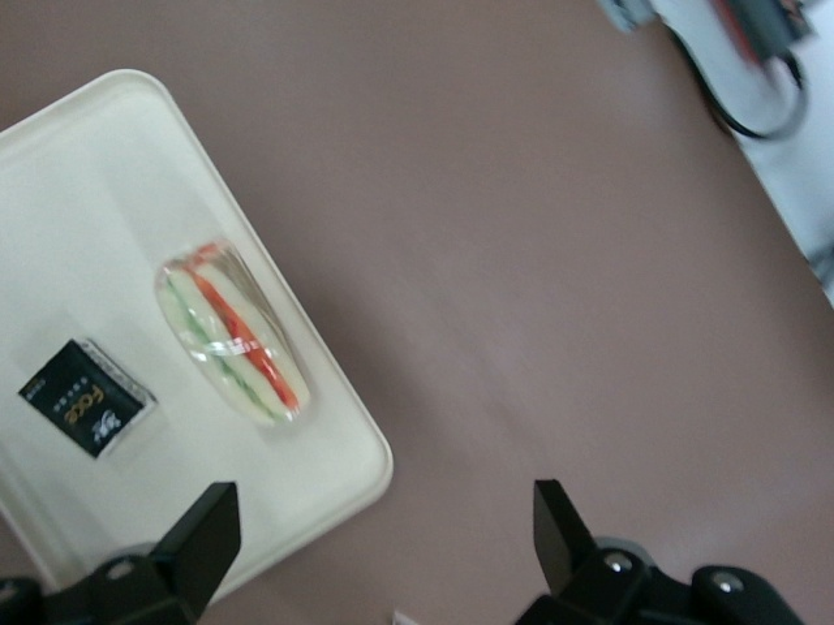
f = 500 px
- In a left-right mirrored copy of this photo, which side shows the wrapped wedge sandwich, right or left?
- right
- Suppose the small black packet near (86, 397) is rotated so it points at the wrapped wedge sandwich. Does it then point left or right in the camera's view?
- right
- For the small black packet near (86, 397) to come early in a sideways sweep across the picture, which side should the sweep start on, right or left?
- left
